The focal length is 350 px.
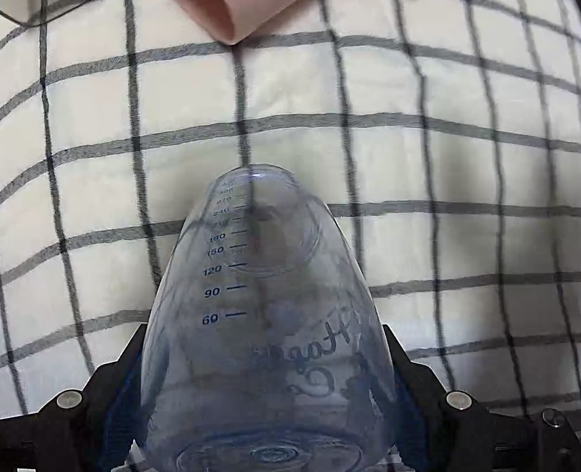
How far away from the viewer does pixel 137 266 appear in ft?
0.623

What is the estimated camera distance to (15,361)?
0.175m

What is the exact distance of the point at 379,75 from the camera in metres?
0.188

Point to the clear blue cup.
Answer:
(265, 338)

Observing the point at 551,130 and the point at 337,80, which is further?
the point at 551,130

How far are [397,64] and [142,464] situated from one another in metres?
0.306

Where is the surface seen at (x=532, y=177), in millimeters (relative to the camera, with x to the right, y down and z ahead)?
(179, -43, 213)

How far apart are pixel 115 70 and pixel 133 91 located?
0.019 metres

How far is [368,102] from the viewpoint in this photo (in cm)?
19.0

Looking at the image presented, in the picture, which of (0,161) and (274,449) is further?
(0,161)

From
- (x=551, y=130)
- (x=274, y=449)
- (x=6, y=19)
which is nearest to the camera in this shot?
(x=274, y=449)

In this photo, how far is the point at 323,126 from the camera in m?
0.190

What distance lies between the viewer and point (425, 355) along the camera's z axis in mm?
225

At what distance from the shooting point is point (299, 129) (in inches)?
7.42

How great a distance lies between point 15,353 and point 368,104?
0.278 m

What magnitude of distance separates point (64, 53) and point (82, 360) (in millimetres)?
194

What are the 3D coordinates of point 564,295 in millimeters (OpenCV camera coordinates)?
(223, 46, 220)

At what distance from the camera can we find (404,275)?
0.213 meters

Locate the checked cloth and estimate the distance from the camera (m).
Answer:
(440, 149), 0.201 m
